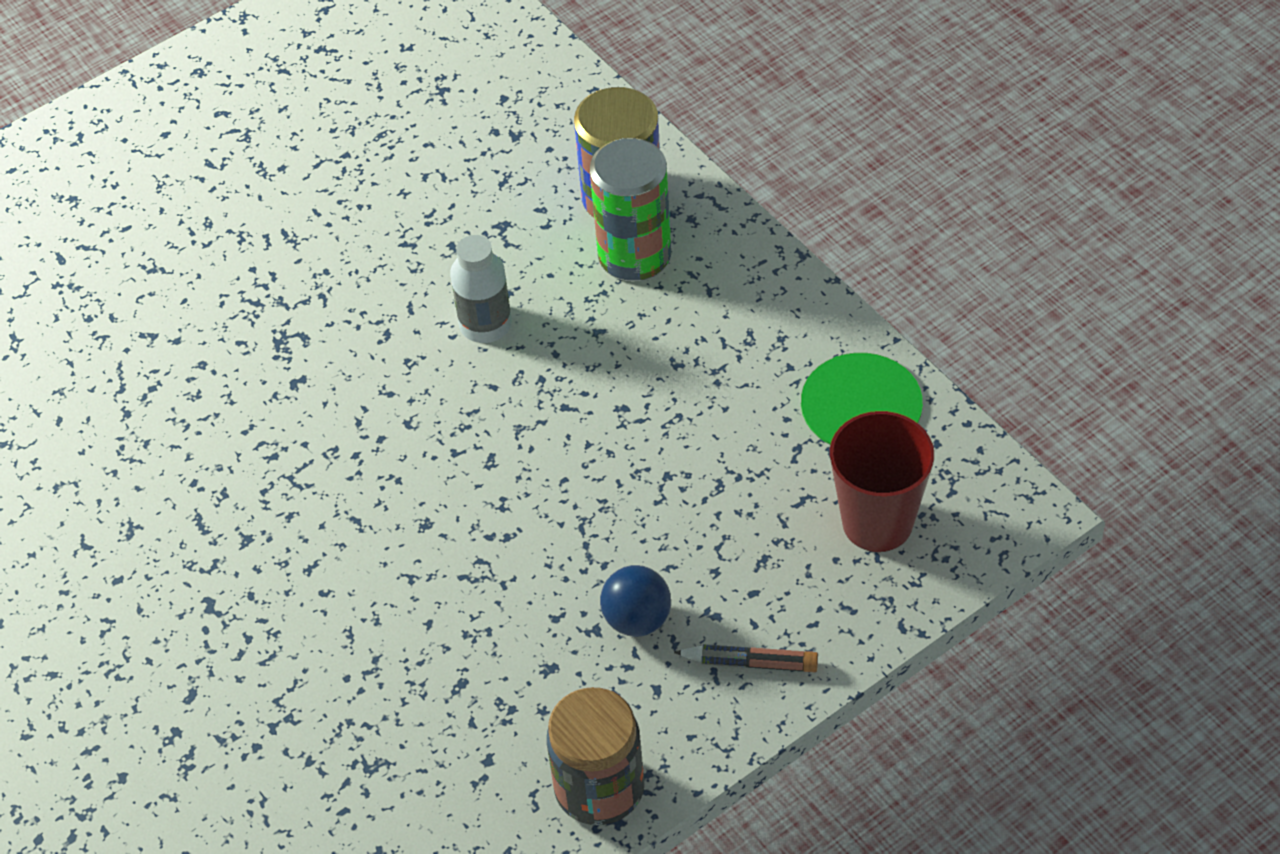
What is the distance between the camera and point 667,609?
1.893 metres

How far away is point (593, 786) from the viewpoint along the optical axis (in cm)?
176.4

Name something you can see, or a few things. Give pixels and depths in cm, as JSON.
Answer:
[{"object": "ball", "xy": [635, 600], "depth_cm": 187.6}, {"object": "cup", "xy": [880, 467], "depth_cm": 196.0}]

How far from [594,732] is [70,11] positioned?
85.73 inches

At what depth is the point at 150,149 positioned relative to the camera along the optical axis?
2.256 metres

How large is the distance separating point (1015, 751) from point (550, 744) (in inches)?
45.08

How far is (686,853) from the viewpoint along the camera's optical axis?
273.3 centimetres

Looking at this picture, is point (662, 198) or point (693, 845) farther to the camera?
point (693, 845)

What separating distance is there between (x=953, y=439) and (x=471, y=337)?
16.82 inches

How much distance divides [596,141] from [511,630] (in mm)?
447

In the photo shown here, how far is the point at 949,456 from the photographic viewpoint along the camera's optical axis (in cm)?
200.8

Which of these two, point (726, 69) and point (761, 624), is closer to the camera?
point (761, 624)

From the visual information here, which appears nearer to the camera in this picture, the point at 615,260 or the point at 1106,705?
the point at 615,260

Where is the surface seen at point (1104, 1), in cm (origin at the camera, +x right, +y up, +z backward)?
(67.7, 62.0, -350.5)

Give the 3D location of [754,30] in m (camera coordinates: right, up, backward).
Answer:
(0.167, 0.577, -3.502)

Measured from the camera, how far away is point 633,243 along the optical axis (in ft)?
6.851

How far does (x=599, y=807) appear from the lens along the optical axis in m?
1.792

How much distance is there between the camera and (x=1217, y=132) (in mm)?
3344
